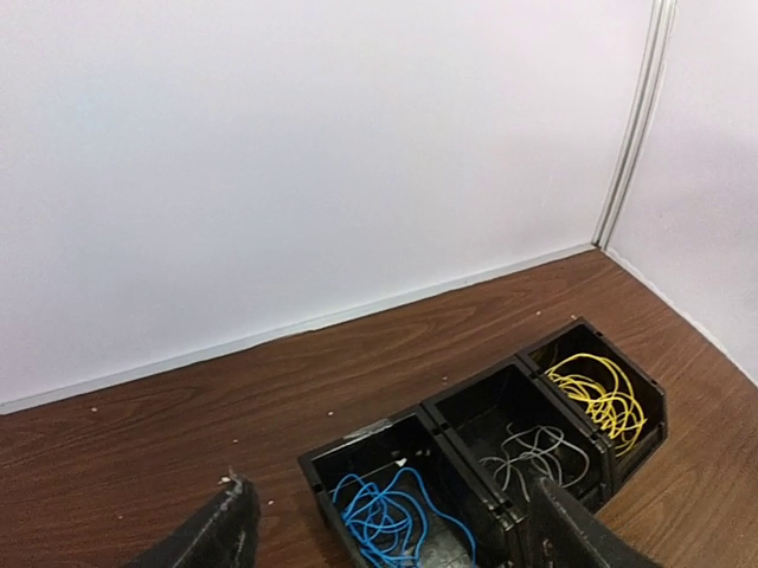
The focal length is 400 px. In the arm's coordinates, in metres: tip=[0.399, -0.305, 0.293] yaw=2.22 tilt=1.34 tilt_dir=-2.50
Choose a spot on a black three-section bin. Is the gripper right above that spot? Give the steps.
Black three-section bin: pixel (443, 438)
Where the gripper would land: below the image
Error right in the image ≈ 0.050 m
Error up in the image ≈ 0.143 m
Image right, in the arm's axes = (cos(yaw), sin(yaw)) = (cos(2.22), sin(2.22)) = (-0.605, 0.797)
Image up, in the arm's axes = (-sin(yaw), cos(yaw)) = (-0.797, -0.605)
Move = error right * image right + error up * image up = 0.050 * (-0.605, 0.797) + 0.143 * (-0.797, -0.605) = (-0.144, -0.047) m
Goal = tip + move = (0.399, -0.305) + (-0.144, -0.047) = (0.255, -0.352) m
Length of the move = sqrt((-0.144)^2 + (-0.047)^2) = 0.151 m
Lined up (within 0.02 m)? 0.151 >= 0.02, so no
